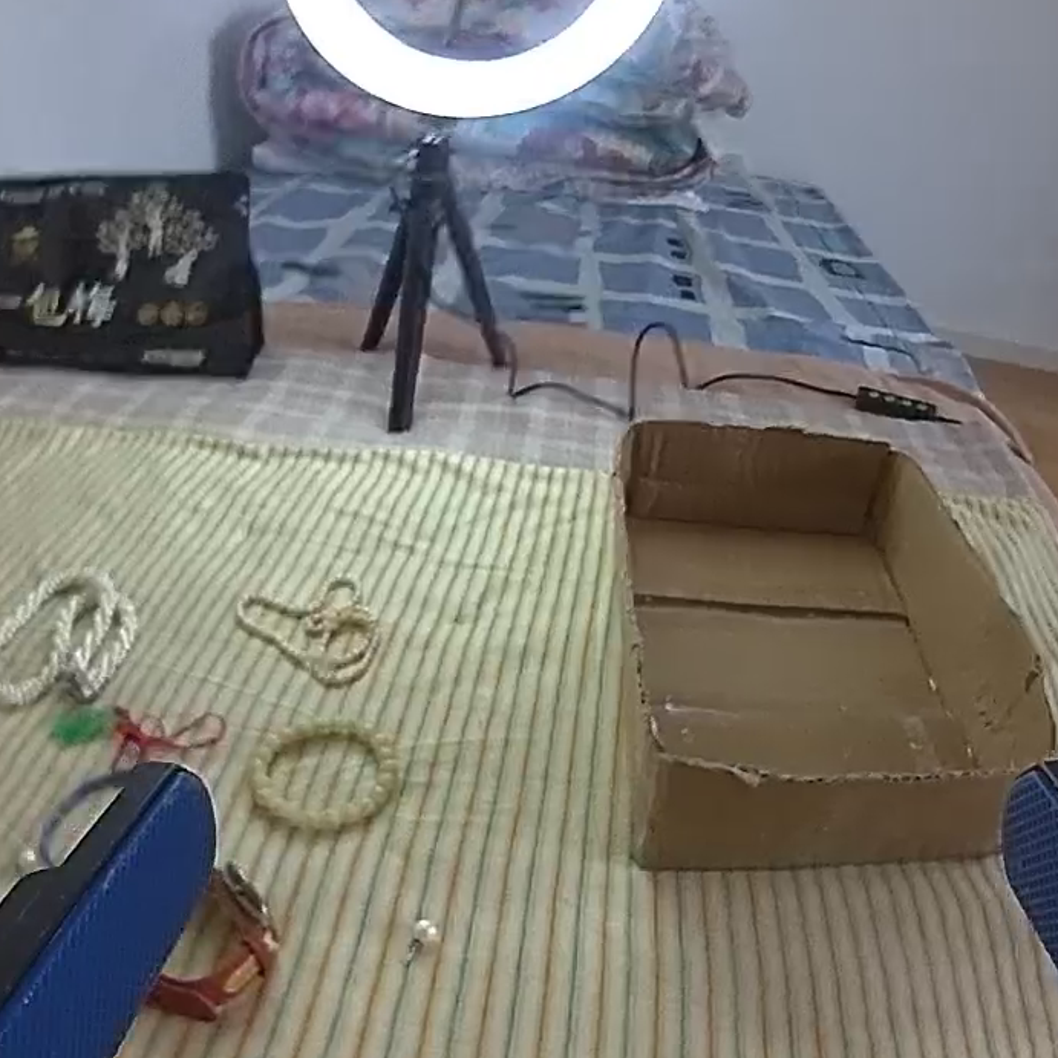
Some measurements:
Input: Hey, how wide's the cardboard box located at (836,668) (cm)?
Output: 18.4 cm
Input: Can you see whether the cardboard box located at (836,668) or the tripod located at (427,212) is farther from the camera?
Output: the tripod
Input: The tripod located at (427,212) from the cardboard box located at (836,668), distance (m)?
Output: 0.401 m
